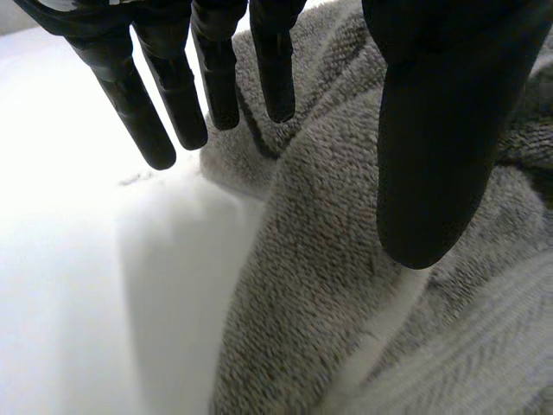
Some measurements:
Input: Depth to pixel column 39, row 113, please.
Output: Around 36.1 centimeters.
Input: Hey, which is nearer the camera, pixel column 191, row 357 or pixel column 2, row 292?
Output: Pixel column 191, row 357.
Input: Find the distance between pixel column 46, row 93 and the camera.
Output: Around 39.6 centimeters.
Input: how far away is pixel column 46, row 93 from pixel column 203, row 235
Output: Around 33.0 centimeters.
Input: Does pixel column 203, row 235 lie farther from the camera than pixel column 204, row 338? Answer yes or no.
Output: Yes.
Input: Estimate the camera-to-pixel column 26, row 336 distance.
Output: Around 18.3 centimeters.
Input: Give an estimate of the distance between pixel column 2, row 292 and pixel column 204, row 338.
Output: Around 13.7 centimeters.
